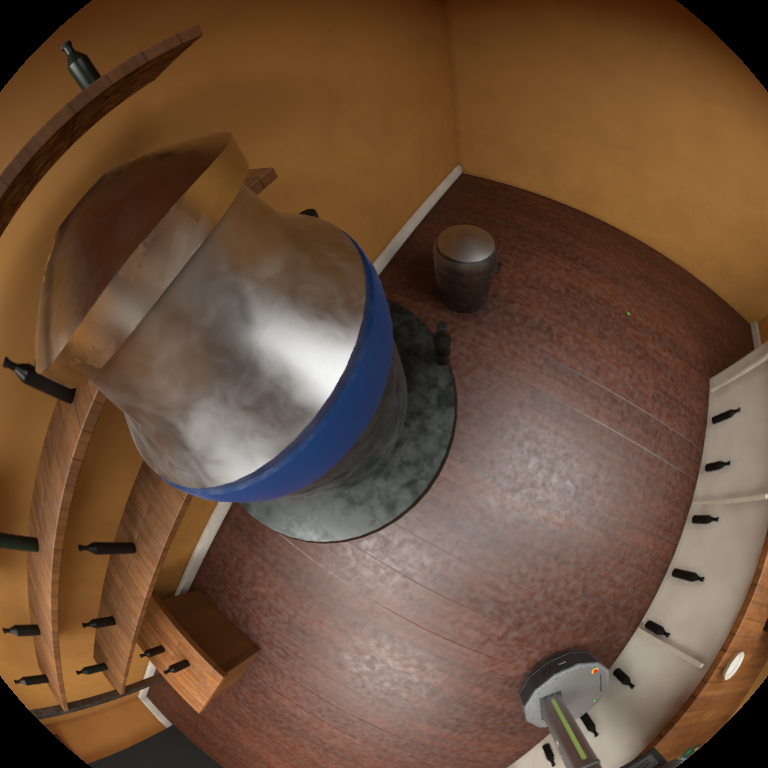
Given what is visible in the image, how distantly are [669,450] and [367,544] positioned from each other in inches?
88.55

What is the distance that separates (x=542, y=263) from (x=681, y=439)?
184.3 centimetres

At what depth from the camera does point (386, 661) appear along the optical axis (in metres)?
1.269

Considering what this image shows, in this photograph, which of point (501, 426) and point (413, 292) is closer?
point (501, 426)

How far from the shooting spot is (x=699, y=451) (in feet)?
4.109

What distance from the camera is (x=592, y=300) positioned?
186.0 centimetres

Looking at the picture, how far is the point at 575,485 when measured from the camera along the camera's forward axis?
1467 millimetres

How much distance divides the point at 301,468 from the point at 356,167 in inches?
72.97

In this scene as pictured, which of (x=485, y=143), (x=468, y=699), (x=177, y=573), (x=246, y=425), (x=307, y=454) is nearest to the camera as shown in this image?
(x=246, y=425)

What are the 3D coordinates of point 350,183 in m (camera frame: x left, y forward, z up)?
(0.212, 1.532, 1.270)

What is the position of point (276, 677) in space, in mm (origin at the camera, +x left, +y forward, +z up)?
(811, 1277, -2215)

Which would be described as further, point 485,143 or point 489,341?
point 485,143

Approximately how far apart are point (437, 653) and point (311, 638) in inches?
33.13

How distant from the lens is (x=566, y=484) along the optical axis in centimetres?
148.4

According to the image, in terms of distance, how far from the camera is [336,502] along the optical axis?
2.652 feet

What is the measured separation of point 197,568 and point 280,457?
2.337 m

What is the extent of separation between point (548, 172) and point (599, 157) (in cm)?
60.2

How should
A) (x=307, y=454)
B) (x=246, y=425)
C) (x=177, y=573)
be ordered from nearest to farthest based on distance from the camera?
(x=246, y=425) < (x=307, y=454) < (x=177, y=573)

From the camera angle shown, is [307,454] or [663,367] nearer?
[307,454]

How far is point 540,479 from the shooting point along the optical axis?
153.4 cm

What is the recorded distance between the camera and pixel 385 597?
145.1cm

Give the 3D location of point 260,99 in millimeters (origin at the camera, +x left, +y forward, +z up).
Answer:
(537, 745, 1238)

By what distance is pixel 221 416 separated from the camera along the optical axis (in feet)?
1.075
